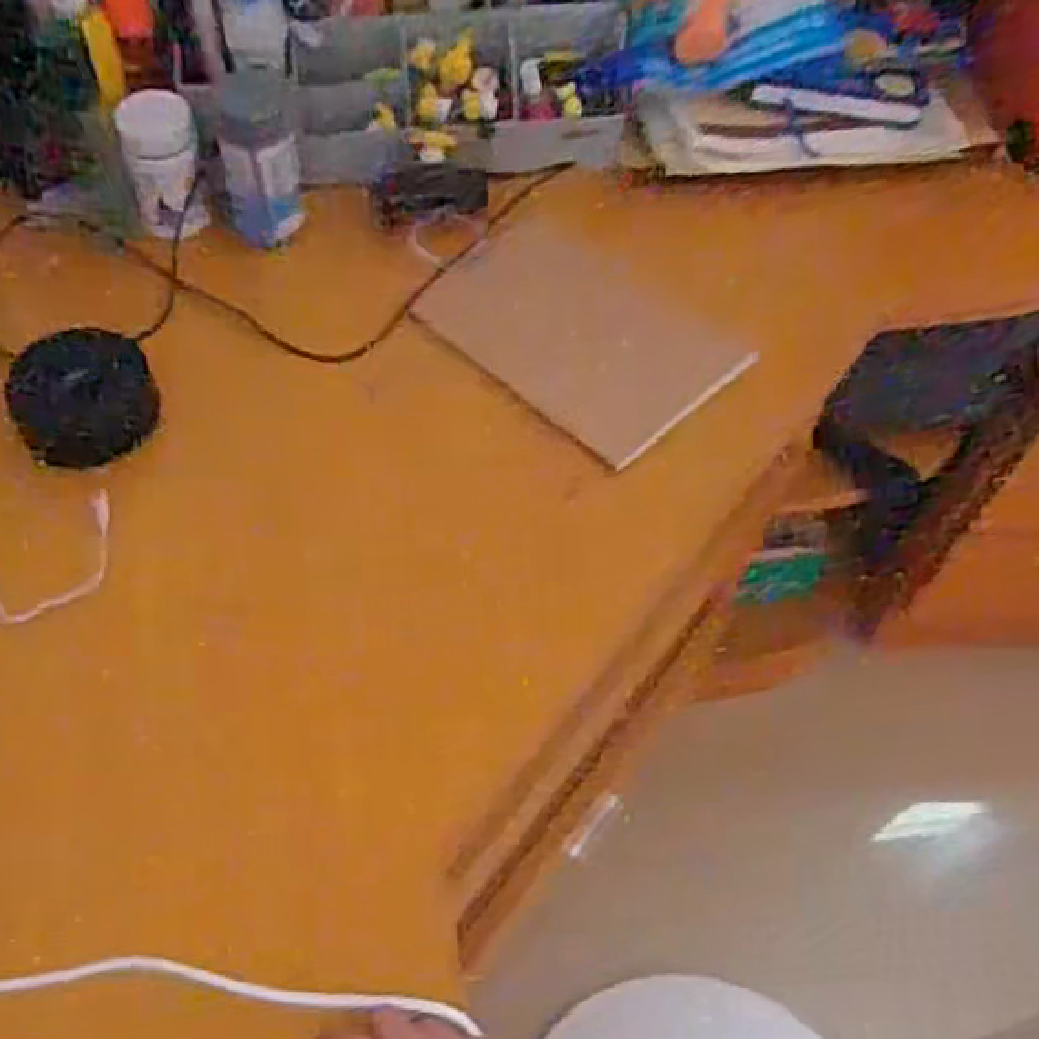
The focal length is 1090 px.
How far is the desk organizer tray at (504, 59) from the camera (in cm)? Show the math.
Edges: (297, 126), (622, 98)
Actual size ≈ 23.5 cm
Apparent size = sqrt((622 - 297)^2 + (126 - 98)^2) = 326 px
Distance = focal length * actual size / apparent size = 1090 * 23.5 / 326 = 78.6 cm
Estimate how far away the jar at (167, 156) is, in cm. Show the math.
Edges: (146, 89), (180, 241)
Actual size ≈ 10.7 cm
Apparent size = sqrt((180 - 146)^2 + (241 - 89)^2) = 156 px
Distance = focal length * actual size / apparent size = 1090 * 10.7 / 156 = 74.8 cm
